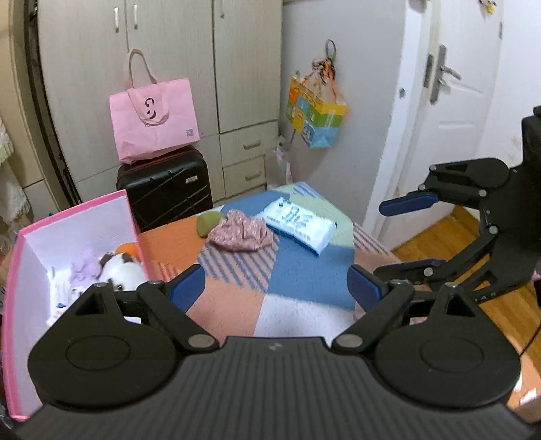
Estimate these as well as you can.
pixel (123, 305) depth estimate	82 millimetres.
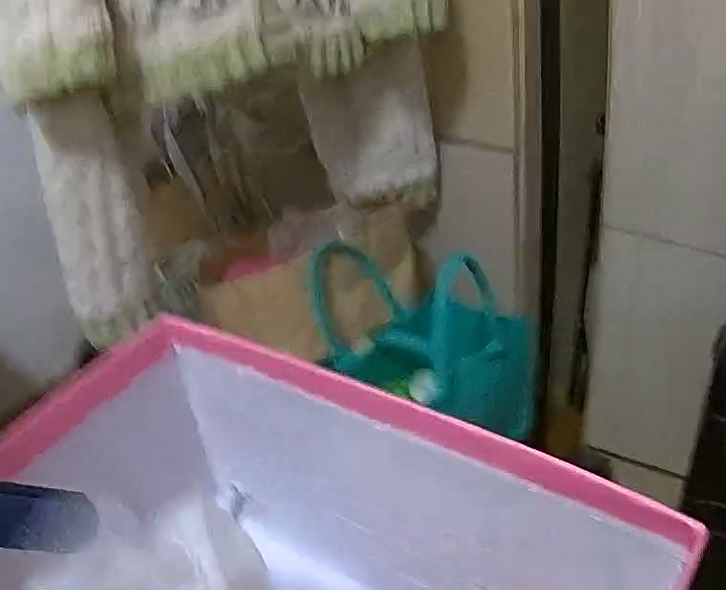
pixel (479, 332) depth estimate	1010 millimetres.
